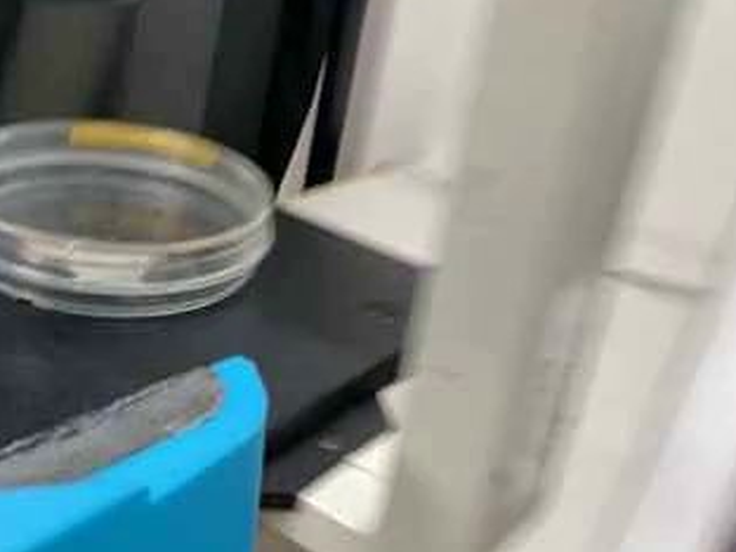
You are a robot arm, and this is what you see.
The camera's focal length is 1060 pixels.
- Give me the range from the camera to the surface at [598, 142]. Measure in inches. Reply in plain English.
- From the viewpoint of this photo, the surface at [598, 142] is 7.9 inches away.
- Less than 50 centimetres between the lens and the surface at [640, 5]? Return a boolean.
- true
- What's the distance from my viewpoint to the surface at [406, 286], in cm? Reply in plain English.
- The surface at [406, 286] is at a depth of 31.7 centimetres.
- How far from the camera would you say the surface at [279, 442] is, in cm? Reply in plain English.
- The camera is separated from the surface at [279, 442] by 24.5 centimetres.
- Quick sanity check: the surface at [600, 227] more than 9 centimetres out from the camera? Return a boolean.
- true
